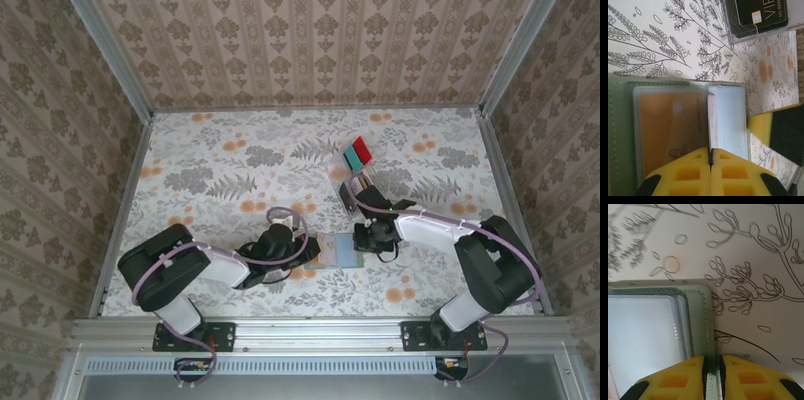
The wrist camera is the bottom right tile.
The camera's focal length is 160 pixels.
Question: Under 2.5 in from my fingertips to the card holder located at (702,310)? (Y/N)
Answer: Y

